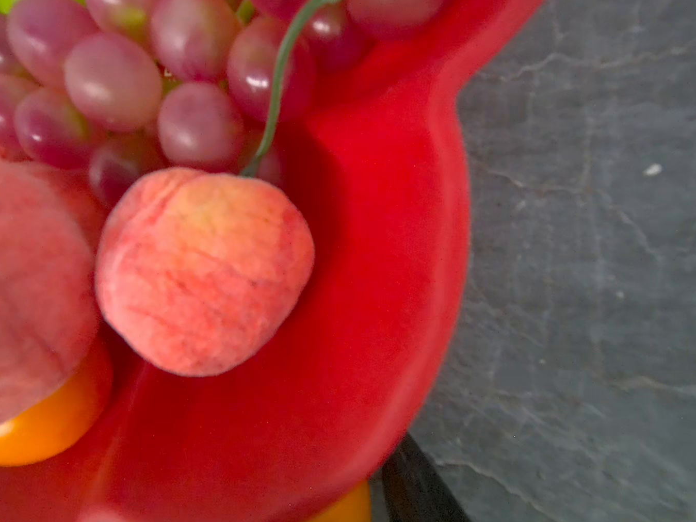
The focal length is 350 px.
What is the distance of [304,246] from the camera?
65mm

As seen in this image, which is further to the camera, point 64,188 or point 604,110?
point 604,110

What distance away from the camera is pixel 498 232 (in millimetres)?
94

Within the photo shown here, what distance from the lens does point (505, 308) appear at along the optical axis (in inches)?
3.72

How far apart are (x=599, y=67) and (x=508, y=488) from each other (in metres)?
0.100

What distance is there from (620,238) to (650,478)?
5.3cm

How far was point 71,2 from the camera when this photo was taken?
2.59 inches

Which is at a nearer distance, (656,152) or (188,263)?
(188,263)

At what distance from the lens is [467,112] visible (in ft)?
0.310

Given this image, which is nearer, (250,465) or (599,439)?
(250,465)

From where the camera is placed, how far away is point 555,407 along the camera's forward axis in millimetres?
94

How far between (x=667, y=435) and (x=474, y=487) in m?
0.045

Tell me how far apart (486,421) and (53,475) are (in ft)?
0.348

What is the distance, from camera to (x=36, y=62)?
0.064m

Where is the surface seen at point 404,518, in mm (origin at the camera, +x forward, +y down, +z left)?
(81, 54, -12)

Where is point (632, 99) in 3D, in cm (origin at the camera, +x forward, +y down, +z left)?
(8.9, -3.6, -6.6)

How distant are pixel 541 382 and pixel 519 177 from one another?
49 mm

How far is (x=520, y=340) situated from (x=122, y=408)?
9.9cm

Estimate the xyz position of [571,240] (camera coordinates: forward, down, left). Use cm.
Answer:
(9.2, -0.5, -5.4)

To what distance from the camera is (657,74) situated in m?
0.088

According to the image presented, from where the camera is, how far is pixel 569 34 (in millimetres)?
90
